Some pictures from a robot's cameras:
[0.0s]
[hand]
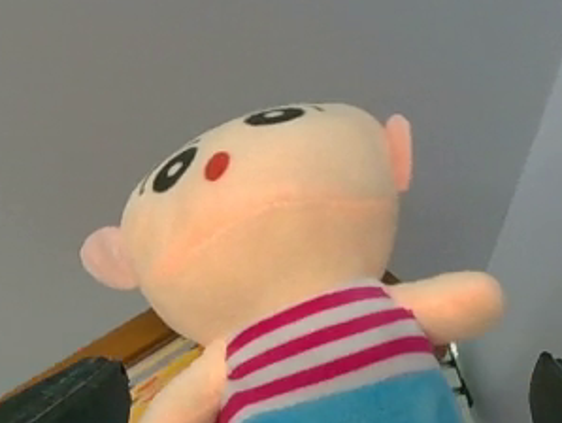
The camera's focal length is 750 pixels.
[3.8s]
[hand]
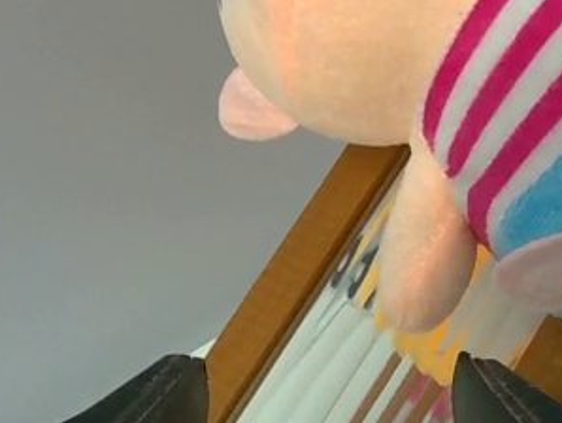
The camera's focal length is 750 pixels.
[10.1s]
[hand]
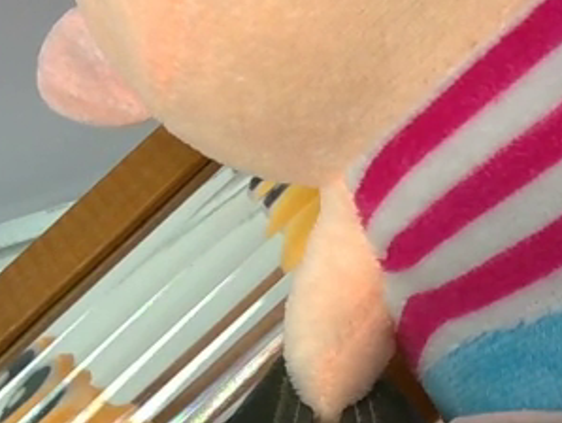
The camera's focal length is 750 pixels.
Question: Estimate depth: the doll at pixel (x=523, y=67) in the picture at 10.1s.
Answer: 10 centimetres

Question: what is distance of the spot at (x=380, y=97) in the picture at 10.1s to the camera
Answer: 11 centimetres

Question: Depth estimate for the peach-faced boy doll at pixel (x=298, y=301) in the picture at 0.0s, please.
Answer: 27 centimetres

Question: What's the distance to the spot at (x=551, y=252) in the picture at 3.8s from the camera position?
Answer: 15 centimetres

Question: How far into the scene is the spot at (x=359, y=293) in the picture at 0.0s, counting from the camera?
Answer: 27 centimetres

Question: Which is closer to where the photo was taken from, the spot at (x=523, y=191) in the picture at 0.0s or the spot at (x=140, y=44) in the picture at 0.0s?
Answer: the spot at (x=140, y=44) in the picture at 0.0s

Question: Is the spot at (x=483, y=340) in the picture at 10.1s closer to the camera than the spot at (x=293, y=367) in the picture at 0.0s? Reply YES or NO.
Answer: YES

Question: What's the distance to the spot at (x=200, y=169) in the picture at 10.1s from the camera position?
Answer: 20 centimetres

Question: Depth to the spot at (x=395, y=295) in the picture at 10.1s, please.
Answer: 11 centimetres

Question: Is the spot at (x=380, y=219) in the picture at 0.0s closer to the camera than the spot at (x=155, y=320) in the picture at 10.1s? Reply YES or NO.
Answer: NO

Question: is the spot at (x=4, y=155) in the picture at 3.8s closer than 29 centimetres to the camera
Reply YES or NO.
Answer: NO

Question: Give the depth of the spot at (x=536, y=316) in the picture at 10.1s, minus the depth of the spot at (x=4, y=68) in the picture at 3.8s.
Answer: -25 centimetres

